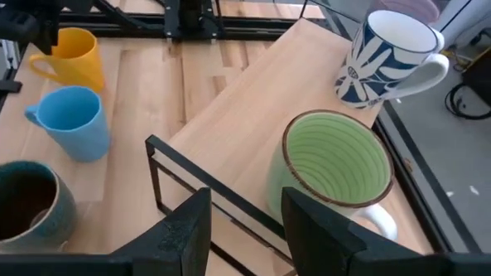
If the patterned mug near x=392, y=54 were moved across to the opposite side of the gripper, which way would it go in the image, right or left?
left
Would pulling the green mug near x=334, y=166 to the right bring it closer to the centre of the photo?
no
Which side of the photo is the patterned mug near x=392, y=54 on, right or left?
right
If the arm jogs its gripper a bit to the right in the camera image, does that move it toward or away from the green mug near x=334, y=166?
toward
